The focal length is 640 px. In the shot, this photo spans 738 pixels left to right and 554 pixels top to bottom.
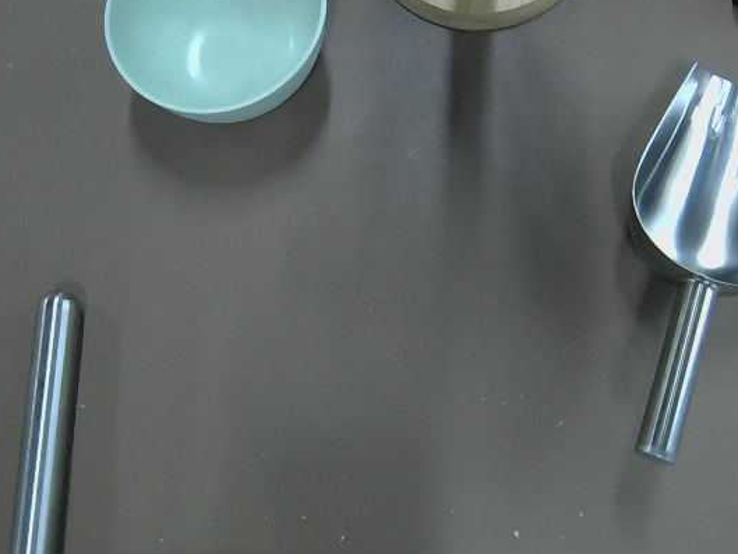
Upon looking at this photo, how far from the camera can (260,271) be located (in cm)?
40.1

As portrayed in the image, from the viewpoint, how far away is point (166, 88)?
40.0 cm

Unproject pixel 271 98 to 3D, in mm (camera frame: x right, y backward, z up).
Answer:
(-57, -372, 103)

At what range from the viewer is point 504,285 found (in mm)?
385

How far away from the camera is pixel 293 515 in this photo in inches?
14.61

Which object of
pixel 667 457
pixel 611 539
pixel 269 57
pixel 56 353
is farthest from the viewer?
pixel 269 57

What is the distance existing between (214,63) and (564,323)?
277 millimetres

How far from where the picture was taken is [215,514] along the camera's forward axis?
1.232 feet

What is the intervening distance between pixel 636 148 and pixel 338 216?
0.188m

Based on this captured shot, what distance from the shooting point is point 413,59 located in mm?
420

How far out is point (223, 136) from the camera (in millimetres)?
422

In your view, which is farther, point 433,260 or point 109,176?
point 109,176

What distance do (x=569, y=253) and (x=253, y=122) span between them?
0.217 m

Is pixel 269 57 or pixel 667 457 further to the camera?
pixel 269 57

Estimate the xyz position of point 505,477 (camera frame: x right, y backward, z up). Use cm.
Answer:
(7.7, -36.4, -11.3)

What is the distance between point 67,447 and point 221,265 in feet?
0.462

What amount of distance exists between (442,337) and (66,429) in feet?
0.756

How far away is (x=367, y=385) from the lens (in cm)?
38.1

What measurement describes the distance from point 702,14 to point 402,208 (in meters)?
0.227

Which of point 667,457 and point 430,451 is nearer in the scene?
point 667,457

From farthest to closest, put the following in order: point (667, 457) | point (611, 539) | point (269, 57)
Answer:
point (269, 57)
point (611, 539)
point (667, 457)

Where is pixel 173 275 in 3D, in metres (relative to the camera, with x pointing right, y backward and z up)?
(-0.123, -0.406, 0.001)

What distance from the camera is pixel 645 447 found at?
1.013 feet
